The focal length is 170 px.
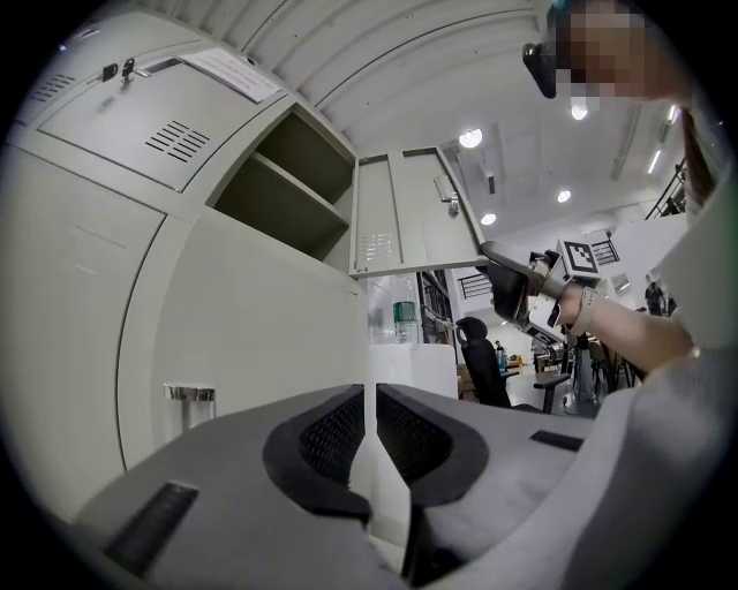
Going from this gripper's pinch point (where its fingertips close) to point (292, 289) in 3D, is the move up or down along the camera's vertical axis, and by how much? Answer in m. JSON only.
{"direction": "up", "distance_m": 0.061}

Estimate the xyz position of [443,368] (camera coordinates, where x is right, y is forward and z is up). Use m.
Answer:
(0.227, 0.493, -0.224)

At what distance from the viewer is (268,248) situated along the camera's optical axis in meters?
0.19

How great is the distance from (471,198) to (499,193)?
33.08 inches

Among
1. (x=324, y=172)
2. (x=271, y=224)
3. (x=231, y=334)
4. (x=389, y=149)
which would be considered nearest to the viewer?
(x=231, y=334)

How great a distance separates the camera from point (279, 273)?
0.20 m

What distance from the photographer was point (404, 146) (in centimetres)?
106.2

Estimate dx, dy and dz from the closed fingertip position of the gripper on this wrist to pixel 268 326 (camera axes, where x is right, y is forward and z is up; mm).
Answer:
(-120, 63, 20)

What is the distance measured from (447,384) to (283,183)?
730 millimetres

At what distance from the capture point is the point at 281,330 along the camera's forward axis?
0.611 feet

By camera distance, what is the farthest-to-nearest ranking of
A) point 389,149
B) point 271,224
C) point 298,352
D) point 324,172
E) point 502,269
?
point 389,149 > point 324,172 > point 271,224 > point 502,269 > point 298,352

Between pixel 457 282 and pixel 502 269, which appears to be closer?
pixel 502 269

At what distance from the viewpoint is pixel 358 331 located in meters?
0.30

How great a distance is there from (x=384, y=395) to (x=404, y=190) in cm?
43.7

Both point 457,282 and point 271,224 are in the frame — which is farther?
point 457,282

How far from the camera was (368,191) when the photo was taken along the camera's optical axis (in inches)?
16.45

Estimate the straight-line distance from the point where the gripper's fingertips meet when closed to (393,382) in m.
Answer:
0.23

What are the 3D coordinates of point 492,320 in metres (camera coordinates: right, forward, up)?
(3.999, 4.961, -0.810)

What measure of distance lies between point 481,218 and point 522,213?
54.18 inches

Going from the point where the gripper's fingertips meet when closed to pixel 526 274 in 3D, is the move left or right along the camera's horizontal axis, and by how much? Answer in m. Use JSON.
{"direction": "right", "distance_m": 0.232}

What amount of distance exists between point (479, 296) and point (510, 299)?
5985 mm

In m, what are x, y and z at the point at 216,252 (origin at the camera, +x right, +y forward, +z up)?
(-0.156, 0.140, 0.044)

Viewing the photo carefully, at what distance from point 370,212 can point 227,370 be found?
15.51 inches

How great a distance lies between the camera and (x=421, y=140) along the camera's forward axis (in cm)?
99.8

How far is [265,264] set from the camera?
0.19 meters

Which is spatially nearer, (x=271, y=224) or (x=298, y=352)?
(x=298, y=352)

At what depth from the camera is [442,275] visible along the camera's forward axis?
516.6cm
